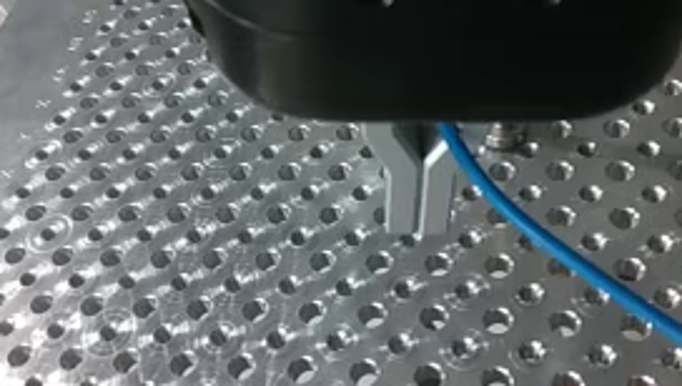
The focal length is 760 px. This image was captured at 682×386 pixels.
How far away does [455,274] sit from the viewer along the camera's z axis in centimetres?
25.1

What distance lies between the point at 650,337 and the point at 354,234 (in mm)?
102

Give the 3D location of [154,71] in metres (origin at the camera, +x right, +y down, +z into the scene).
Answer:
(-0.084, -0.055, 0.346)

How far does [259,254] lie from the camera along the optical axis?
10.73 inches

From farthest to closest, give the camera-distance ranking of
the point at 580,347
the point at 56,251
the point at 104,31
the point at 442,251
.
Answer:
1. the point at 104,31
2. the point at 56,251
3. the point at 442,251
4. the point at 580,347

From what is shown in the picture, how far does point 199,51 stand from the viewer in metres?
0.348

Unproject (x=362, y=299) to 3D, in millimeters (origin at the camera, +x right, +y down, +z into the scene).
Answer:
(7, 35, 253)

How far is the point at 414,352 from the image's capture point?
0.780ft

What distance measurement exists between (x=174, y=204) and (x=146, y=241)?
18 mm

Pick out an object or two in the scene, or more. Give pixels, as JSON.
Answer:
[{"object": "blue cable", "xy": [623, 297]}]

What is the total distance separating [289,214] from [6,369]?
109mm

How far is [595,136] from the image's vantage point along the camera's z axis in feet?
0.901

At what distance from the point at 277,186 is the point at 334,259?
0.138ft

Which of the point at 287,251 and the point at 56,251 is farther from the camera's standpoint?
the point at 56,251

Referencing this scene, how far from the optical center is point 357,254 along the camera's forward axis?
0.867 ft

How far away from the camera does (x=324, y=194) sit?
11.15 inches

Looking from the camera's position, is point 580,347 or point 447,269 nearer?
point 580,347

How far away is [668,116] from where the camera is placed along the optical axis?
27.3 cm
